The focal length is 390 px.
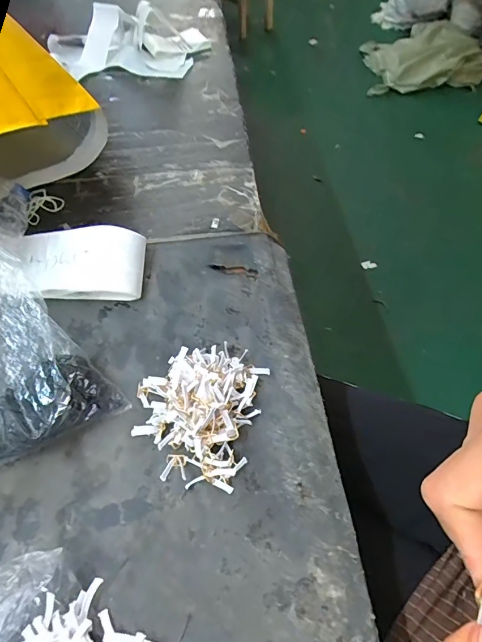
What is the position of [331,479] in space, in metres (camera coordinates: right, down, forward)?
(0.080, 0.141, 0.348)

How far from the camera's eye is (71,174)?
1.890 ft

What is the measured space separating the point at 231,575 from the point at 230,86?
72.6 cm

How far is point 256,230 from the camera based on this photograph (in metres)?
0.493

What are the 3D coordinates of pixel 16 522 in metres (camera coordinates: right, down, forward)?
(-0.194, 0.175, 0.341)

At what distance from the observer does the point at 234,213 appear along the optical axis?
0.505m

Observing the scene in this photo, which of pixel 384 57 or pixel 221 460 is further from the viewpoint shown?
pixel 384 57

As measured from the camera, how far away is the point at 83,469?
1.189 feet

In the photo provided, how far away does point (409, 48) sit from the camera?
2.092 m

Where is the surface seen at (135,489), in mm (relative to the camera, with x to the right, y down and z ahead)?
(-94, 151, 352)

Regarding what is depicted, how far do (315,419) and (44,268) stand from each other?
1.100ft

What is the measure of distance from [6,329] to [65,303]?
93 mm

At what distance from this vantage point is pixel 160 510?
34.3 centimetres

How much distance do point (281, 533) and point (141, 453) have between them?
0.472ft

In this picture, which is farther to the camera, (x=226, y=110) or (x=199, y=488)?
(x=226, y=110)

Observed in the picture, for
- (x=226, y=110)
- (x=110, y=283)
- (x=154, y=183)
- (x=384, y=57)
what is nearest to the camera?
(x=110, y=283)

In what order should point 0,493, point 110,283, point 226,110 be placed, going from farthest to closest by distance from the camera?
point 226,110
point 110,283
point 0,493

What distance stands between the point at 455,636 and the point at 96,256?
41.9cm

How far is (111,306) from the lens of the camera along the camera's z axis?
451mm

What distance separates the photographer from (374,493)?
42.7 cm

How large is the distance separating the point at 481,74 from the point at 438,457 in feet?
7.407

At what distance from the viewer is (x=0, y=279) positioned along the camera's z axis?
38.6 cm

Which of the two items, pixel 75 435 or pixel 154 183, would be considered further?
pixel 154 183
